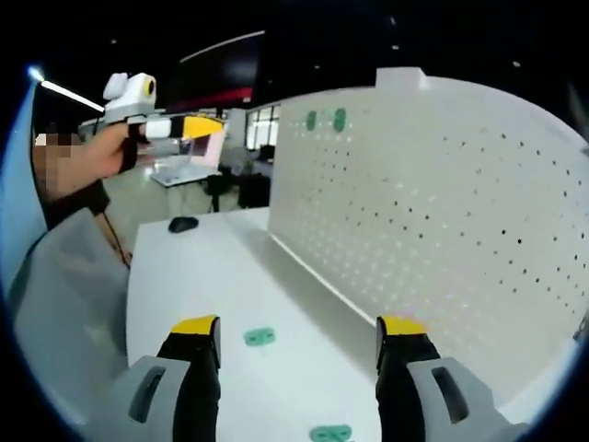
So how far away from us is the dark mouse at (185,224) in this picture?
I'd say 20.1 in.
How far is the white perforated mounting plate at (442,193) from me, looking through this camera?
7.3 in, roughly.
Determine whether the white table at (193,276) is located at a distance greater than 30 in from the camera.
No.
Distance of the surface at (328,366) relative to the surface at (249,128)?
Roughly 226.2 in.
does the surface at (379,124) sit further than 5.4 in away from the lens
Yes.
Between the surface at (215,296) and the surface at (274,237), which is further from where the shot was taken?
the surface at (274,237)
